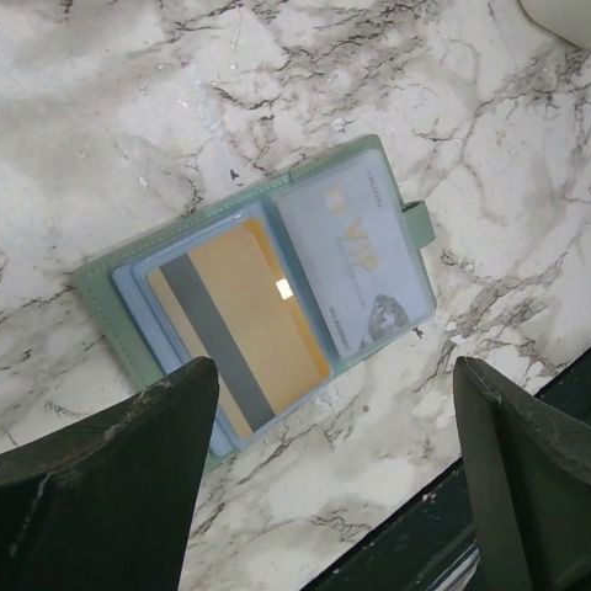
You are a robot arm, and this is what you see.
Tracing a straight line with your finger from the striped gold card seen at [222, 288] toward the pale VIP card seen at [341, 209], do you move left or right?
Right
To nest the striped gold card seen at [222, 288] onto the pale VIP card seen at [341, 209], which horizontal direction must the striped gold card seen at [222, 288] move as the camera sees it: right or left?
Right
